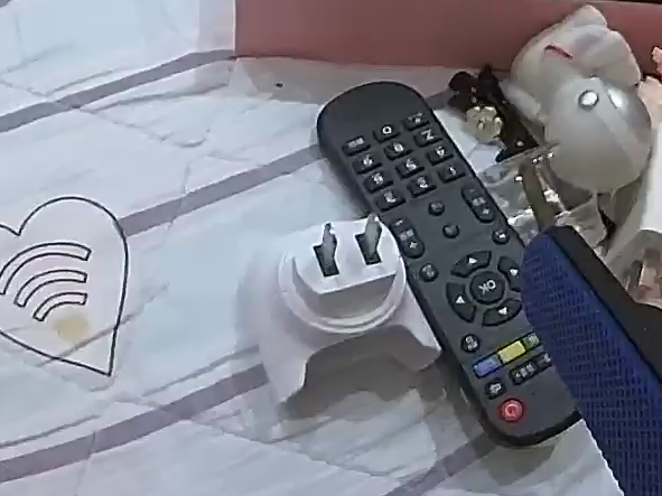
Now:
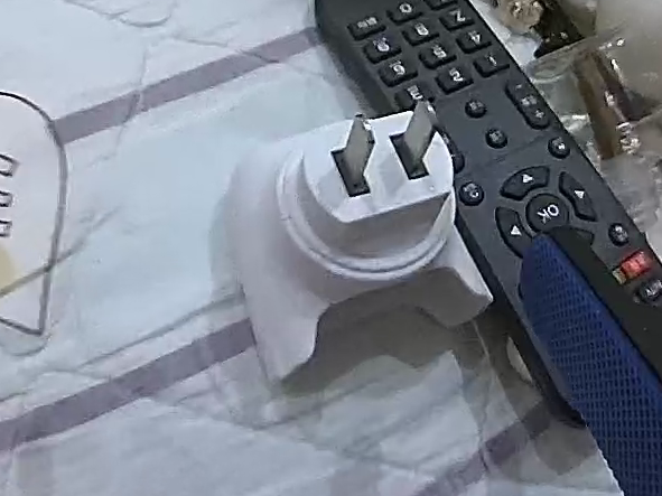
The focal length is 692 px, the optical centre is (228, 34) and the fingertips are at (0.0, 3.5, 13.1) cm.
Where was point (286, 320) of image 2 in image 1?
[285, 363]
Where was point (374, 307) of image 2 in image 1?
[357, 355]
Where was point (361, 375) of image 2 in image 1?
[345, 405]
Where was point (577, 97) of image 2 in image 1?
[522, 196]
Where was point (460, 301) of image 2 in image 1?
[419, 352]
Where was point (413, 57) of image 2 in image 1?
[391, 169]
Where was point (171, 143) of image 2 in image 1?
[205, 237]
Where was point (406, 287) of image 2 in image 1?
[374, 339]
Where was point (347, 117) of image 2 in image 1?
[327, 219]
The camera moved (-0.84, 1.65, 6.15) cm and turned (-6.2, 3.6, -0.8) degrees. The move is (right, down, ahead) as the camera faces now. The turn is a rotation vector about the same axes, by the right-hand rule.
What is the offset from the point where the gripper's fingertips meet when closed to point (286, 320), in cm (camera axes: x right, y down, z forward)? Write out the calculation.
In image 1: (285, 363)
Lens distortion: significant, but it mostly cancels in the depth
Without the rotation = (285, 363) rotated by (6.2, -3.6, 0.8) degrees = (236, 275)
Shift in x = 236 − 286 = -50 px
Pixels from centre = 236 − 228 = 8 px
Depth = (focal length × move right − pixels from centre × move ahead) / shift = (692 × (-0.84) − 8 × 6.15) / (-50) = (-581.28 − 49.2) / (-50) = -630.48 / (-50) = 12.6 cm
Right of the camera ≈ 1.1 cm
Down from the camera ≈ 5.6 cm
Offset = (right, down, depth) − fingertips = (1.1, 5.6, 12.6) − (0.0, 3.5, 13.1) = (1.1, 2.1, -0.5) cm
Between the fingers? no
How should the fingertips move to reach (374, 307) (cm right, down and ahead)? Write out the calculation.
In image 1: (357, 355)
Lens distortion: significant, but it mostly cancels in the depth
Without the rotation = (357, 355) rotated by (6.2, -3.6, 0.8) degrees = (304, 267)
Shift in x = 304 − 374 = -70 px
Pixels from centre = 304 − 228 = 76 px
Depth = (focal length × move right − pixels from centre × move ahead) / shift = (692 × (-0.84) − 76 × 6.15) / (-70) = (-581.28 − 467.4) / (-70) = -1048.68 / (-70) = 15.0 cm
Right of the camera ≈ 3.4 cm
Down from the camera ≈ 6.4 cm
Offset = (right, down, depth) − fingertips = (3.4, 6.4, 15.0) − (0.0, 3.5, 13.1) = (3.4, 2.9, 1.9) cm
Between the fingers? no
